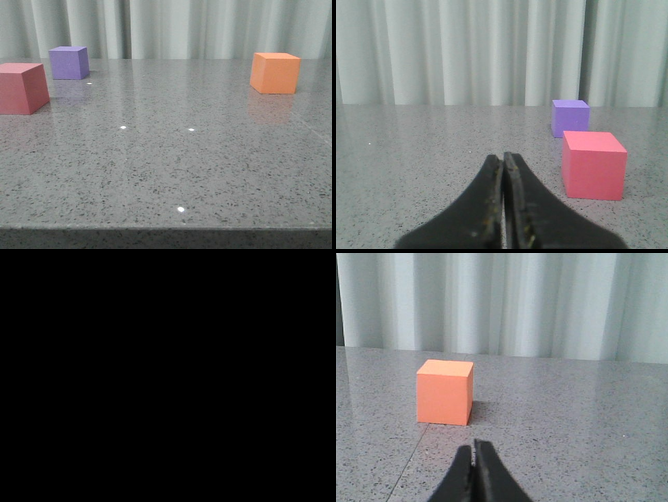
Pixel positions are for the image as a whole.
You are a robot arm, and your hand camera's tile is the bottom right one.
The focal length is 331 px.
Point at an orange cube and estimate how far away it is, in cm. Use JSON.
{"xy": [445, 391], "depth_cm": 38.5}
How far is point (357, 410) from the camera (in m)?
0.427
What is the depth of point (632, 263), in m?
0.653
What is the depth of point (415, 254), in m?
0.665
